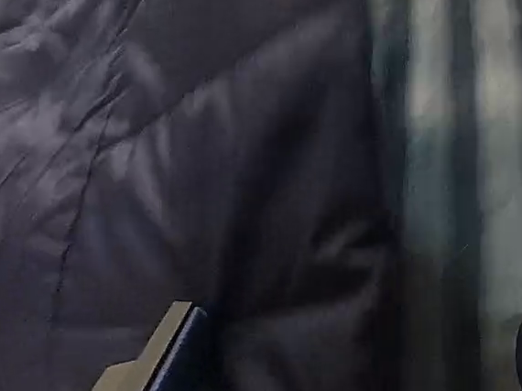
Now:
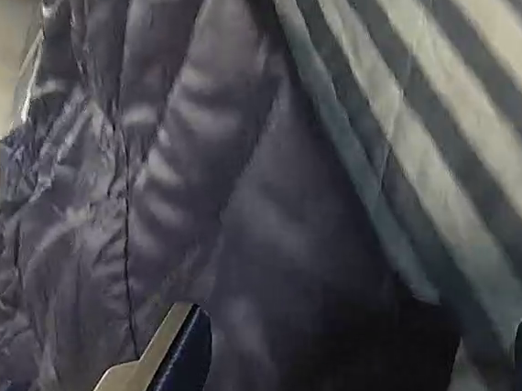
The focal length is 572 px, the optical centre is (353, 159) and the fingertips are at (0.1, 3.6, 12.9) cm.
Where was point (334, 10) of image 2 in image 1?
[426, 74]
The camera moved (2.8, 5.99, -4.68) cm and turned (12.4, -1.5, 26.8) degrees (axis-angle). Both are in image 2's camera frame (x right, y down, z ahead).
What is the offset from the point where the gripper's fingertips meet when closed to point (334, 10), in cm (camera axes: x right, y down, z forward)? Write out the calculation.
Match in image 1: (426, 74)
Lens distortion: small
Corrected for the turn = (426, 74) rotated by (-12.4, 1.5, -26.8) degrees = (422, 167)
Parallax in y = 167 - 10 = 157 px
Pixels from centre = 167 - 159 = 8 px
Depth = (focal length · move down - pixels from centre · move ahead) / parallax = (572 · 5.99 - 8 · (-4.68)) / 157 = (3426.28 - (-37.44)) / 157 = 3463.72 / 157 = 22.1 cm
Right of the camera = (x - centre x) · depth / focal length = (334 - 353) · 22.1 / 572 = -0.7 cm
Down from the camera = (y - centre y) · depth / focal length = (10 - 159) · 22.1 / 572 = -5.8 cm
Offset = (right, down, depth) - fingertips = (-0.7, -5.8, 22.1) - (0.1, 3.6, 12.9) = (-0.8, -9.4, 9.2) cm
Would the fingertips close on that exact spot? no
